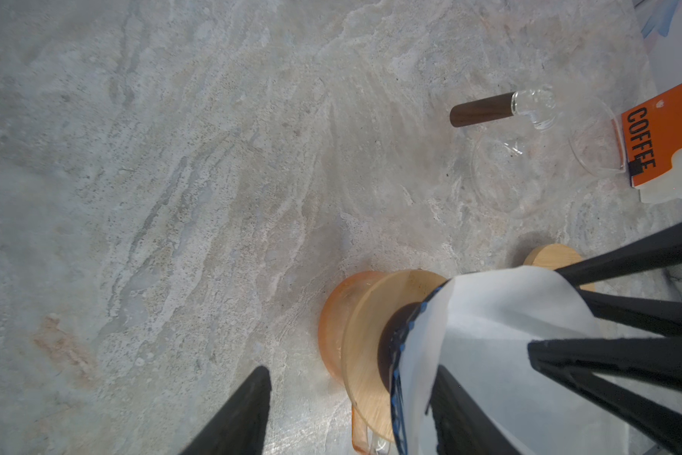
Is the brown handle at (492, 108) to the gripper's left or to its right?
right
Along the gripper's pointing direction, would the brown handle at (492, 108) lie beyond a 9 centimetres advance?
Yes.
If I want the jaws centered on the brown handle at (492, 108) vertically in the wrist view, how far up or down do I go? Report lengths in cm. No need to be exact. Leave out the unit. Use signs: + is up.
8
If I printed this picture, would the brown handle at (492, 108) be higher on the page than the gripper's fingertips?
Yes.
